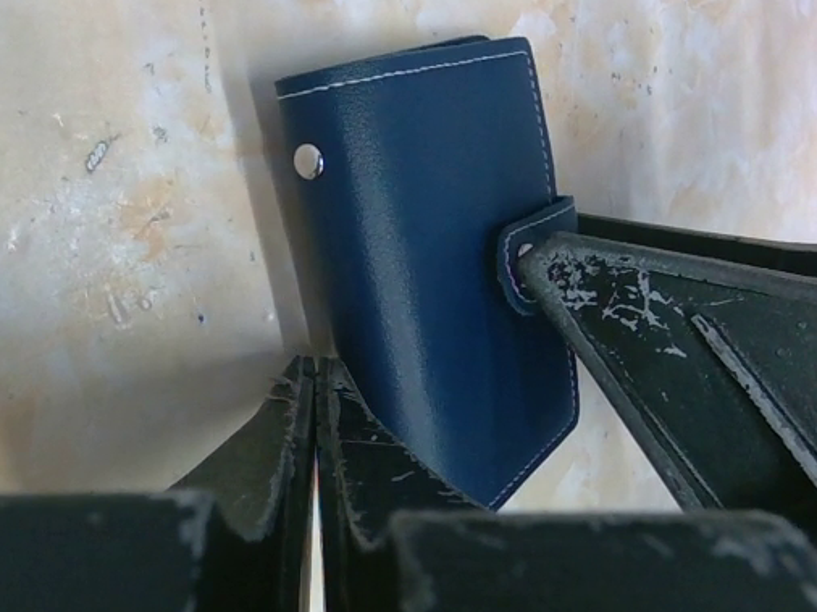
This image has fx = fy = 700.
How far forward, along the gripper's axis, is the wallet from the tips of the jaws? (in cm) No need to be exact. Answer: 4 cm
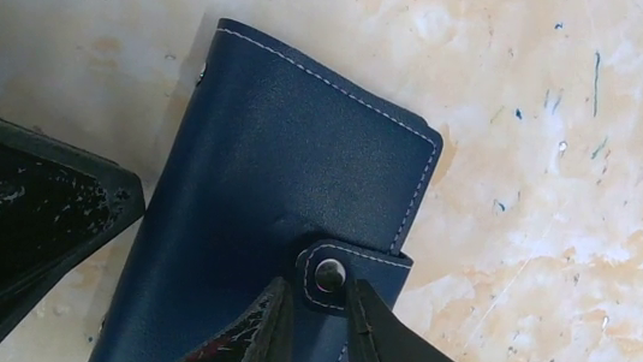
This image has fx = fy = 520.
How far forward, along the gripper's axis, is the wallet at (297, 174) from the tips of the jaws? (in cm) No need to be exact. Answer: 2 cm
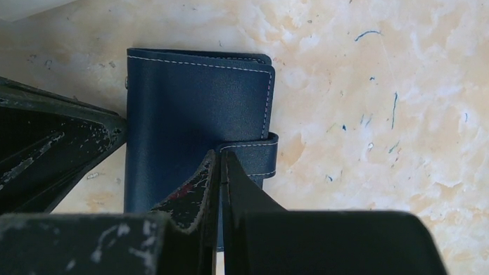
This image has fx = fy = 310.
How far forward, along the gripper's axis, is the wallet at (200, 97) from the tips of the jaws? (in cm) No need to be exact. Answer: 2 cm
